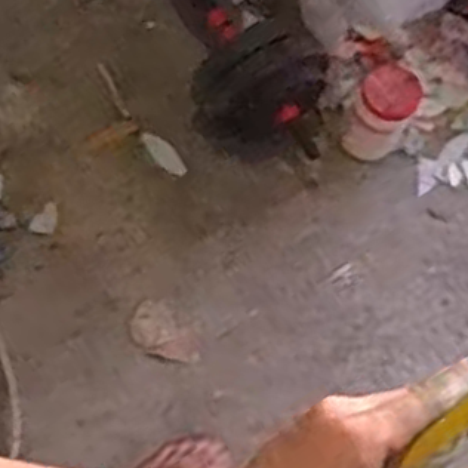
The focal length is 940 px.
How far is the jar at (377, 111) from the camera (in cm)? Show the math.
Endpoints: (405, 65), (356, 159)
Physical size ~ 17.7 cm
Size in the image = sqrt((405 - 356)**2 + (159 - 65)**2) = 106 px
Distance = focal length * physical size / size in the image = 940 * 17.7 / 106 = 157.0 cm
